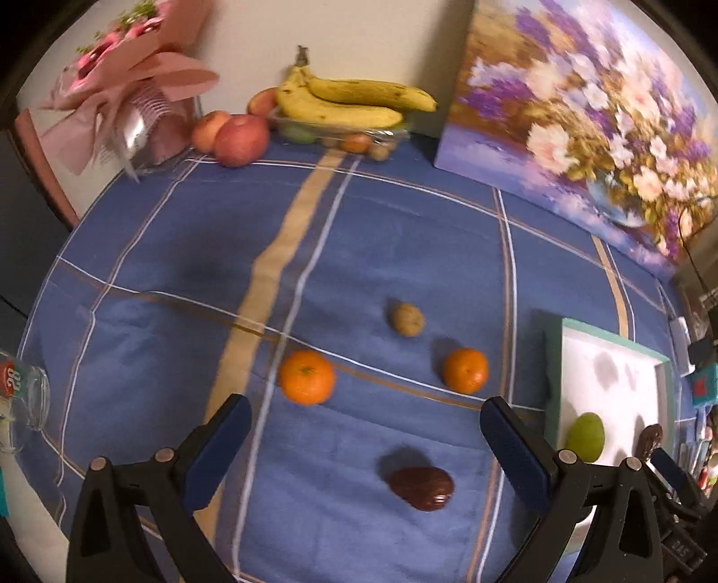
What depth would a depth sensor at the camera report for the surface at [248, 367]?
0.202 m.
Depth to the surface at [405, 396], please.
0.206 m.
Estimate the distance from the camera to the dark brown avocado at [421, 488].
0.155 m.
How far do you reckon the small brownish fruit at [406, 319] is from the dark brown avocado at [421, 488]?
0.126 m.
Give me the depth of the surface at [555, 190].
0.302 m.
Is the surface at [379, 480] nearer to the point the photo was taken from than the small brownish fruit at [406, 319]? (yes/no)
Yes.
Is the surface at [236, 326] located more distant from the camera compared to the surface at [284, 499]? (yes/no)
Yes.
